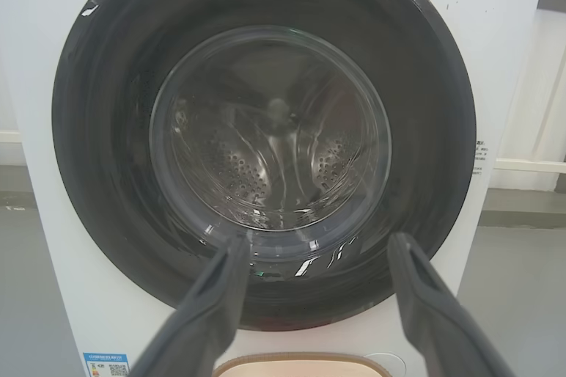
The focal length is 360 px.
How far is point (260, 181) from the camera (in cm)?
49.4
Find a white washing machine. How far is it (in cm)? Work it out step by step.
Position in the image: (262, 73)
Edge pixels: (28, 164), (492, 164)
Size in the image = 492 - 28 = 464 px
Physical size: about 57.0 cm
Distance from the camera = focal length * physical size / size in the image = 360 * 57.0 / 464 = 44.2 cm
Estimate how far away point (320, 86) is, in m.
0.43
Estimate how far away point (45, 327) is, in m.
0.73
